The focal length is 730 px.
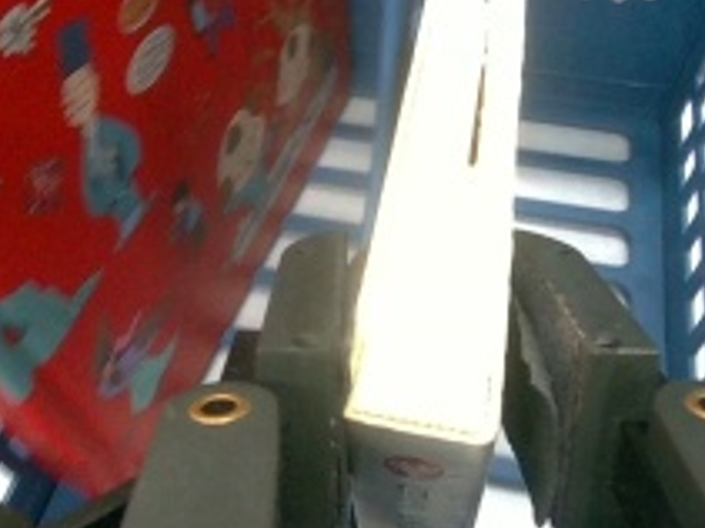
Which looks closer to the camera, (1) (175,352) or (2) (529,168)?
(1) (175,352)

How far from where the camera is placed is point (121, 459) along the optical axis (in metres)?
0.179

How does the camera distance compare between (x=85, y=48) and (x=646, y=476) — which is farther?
(x=85, y=48)

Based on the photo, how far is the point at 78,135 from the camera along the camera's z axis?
132 millimetres

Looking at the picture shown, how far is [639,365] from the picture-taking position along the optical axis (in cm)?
7.1

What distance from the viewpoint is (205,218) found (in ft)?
0.624

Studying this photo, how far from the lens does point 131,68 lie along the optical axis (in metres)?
0.142

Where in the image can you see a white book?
[452,175]

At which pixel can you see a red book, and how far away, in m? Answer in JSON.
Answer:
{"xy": [65, 91], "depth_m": 0.125}

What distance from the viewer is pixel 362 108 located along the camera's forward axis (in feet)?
0.927

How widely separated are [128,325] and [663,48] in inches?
7.88

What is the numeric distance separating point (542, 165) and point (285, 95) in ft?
0.326

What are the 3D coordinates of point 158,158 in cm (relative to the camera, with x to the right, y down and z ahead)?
(-4.3, -2.3, 16.1)

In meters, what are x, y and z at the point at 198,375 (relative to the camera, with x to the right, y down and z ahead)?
(-0.044, 0.032, 0.211)

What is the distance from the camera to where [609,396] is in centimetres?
7.3

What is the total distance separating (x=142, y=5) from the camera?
14.0 centimetres

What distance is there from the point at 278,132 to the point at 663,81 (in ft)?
0.465

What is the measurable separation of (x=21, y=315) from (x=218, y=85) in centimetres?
7.7
